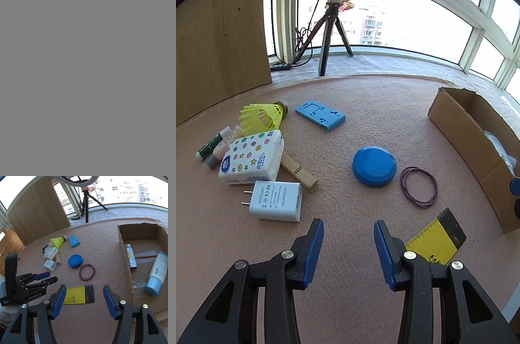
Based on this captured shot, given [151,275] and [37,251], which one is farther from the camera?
[37,251]

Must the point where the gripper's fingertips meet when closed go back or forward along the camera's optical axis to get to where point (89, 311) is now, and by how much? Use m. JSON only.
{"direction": "forward", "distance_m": 0.041}

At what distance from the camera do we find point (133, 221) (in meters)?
0.299

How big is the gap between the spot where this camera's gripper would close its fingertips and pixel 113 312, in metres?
0.071

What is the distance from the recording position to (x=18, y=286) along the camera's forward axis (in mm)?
137

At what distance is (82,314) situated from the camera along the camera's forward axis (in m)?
0.168

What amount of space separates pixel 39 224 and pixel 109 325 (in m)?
0.654

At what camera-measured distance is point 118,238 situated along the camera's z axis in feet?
0.790

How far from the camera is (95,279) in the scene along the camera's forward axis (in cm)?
21.3

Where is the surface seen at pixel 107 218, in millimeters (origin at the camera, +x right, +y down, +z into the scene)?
(124, -223, 375)

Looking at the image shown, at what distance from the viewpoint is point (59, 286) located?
0.242 metres

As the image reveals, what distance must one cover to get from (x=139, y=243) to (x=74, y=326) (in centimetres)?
31.8

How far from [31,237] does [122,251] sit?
68.7 cm

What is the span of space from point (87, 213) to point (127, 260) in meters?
0.362

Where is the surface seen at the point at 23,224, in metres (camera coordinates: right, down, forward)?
(-0.496, -0.303, 0.472)

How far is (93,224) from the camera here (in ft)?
1.239

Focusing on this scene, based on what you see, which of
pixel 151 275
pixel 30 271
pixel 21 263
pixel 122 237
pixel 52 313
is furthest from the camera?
pixel 21 263

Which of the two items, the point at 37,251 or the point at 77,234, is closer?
the point at 77,234

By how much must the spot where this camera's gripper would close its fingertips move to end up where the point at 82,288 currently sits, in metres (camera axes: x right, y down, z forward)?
(-0.005, 0.033, 0.083)

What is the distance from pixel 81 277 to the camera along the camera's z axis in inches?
9.18

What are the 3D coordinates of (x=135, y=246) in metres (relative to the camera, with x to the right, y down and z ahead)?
(0.168, -0.047, 0.219)

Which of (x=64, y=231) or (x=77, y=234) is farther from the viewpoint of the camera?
(x=64, y=231)

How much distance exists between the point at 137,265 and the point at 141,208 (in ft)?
1.602

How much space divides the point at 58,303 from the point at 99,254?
0.682ft

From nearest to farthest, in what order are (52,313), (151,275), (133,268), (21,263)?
1. (52,313)
2. (151,275)
3. (133,268)
4. (21,263)

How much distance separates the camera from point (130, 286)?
12.6cm

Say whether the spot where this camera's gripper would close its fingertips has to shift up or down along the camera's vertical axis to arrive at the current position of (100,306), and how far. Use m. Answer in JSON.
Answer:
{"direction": "down", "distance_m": 0.067}
